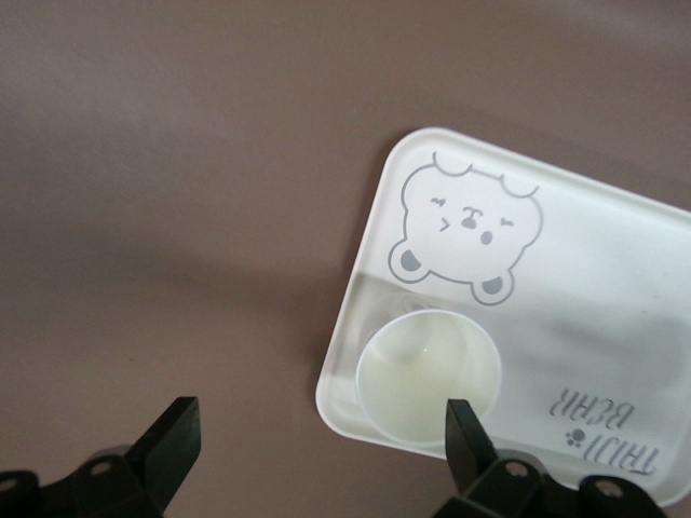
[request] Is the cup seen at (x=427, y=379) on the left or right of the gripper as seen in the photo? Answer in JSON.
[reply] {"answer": "right"}
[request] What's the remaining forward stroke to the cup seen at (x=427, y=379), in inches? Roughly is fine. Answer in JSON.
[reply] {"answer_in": 5}
